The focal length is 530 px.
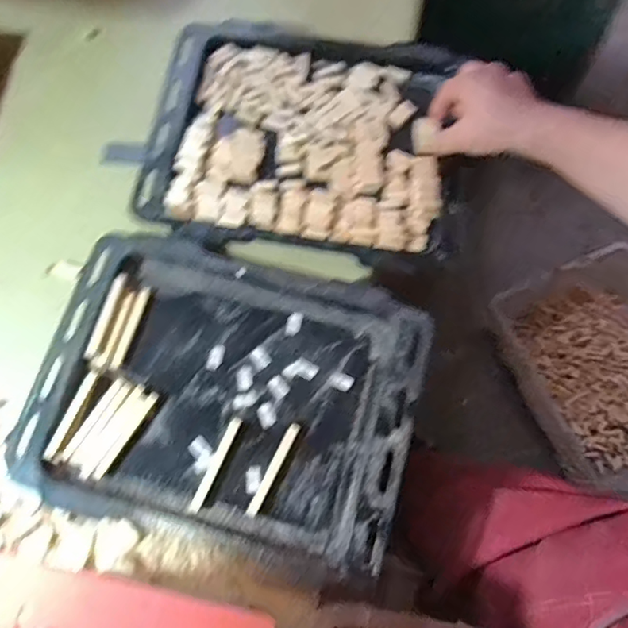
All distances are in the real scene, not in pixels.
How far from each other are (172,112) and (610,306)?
1.017m

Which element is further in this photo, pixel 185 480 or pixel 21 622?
pixel 185 480

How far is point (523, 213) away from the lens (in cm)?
114.0

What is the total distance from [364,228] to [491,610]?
38.2cm

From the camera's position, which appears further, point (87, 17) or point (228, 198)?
point (87, 17)

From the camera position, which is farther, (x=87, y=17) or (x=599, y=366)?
(x=599, y=366)

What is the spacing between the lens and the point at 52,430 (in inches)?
19.62

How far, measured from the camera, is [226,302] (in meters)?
0.546

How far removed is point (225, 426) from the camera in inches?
20.07

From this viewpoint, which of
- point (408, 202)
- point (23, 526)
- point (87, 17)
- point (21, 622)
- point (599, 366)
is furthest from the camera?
point (599, 366)

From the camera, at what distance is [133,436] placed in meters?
0.506

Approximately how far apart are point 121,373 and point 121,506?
12.4cm

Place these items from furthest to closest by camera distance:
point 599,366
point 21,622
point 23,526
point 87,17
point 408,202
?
point 599,366, point 87,17, point 408,202, point 23,526, point 21,622

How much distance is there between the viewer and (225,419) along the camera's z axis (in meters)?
0.512

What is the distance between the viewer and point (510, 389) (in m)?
1.167

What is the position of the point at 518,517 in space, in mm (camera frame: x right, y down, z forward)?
(196, 194, 507)

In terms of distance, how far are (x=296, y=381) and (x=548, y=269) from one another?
864 mm

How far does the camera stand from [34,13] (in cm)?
66.3

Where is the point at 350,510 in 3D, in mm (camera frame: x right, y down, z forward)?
(33, 180, 486)

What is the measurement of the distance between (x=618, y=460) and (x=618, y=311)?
0.321 metres

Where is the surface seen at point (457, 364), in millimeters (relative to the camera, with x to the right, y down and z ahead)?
(318, 111, 1177)

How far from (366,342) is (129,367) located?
23.6 cm

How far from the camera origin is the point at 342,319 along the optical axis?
1.746ft
